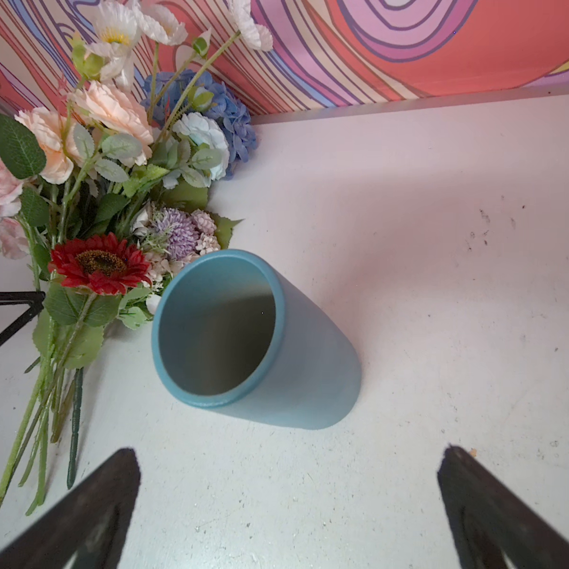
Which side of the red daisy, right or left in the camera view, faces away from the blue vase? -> left
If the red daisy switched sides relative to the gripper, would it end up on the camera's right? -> yes
